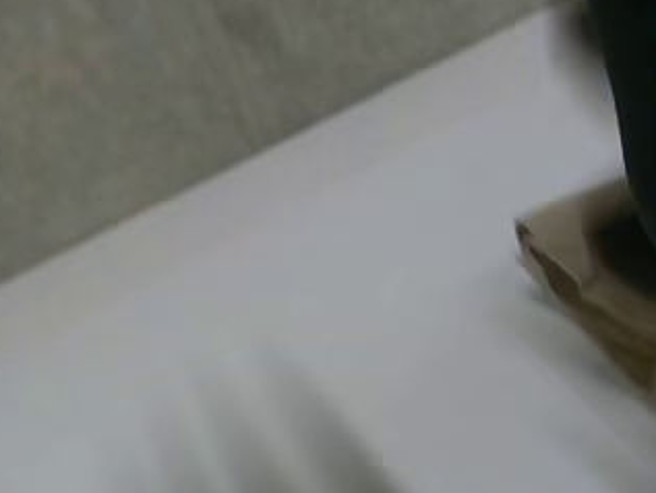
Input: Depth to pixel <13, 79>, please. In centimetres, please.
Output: 57.2
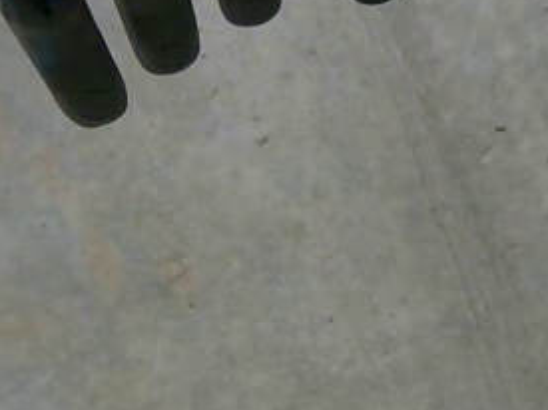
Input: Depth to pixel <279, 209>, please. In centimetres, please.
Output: 70.9
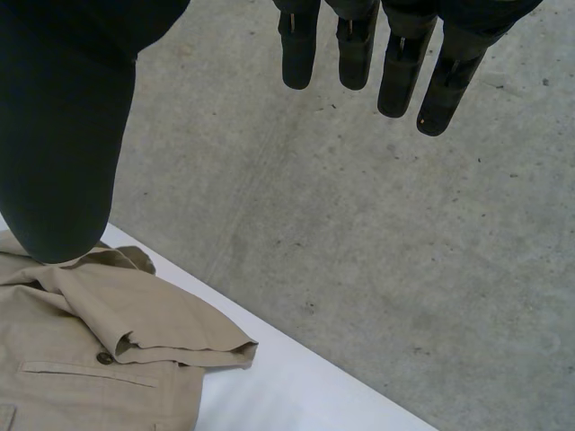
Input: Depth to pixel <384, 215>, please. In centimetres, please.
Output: 62.8
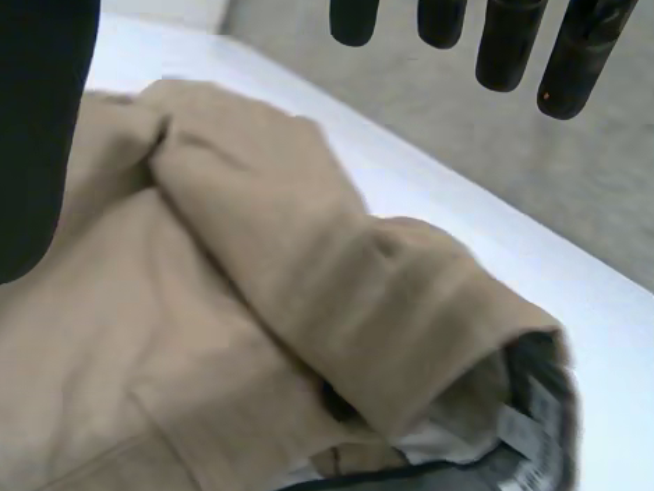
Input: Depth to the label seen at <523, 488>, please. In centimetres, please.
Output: 24.7
